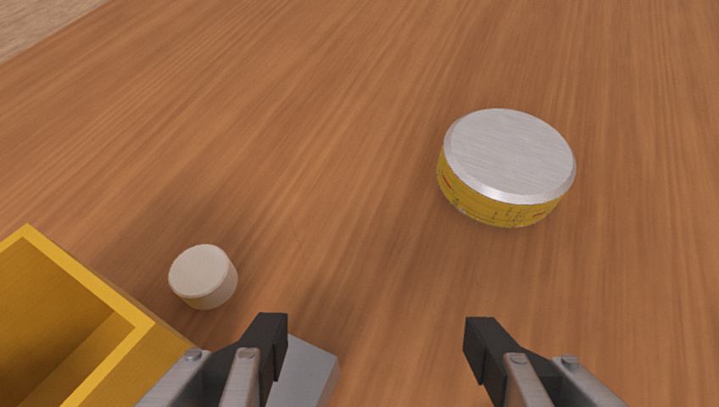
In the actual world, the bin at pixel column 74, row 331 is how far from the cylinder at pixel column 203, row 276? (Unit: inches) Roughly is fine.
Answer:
3 inches
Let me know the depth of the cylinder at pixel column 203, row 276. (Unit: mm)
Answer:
194 millimetres
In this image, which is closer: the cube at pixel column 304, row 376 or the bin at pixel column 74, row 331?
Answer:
the cube
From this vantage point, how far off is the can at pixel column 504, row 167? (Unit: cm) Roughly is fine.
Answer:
22 centimetres
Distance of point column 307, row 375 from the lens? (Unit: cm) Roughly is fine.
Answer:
15 centimetres
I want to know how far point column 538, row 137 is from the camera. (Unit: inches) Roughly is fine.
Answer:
9 inches
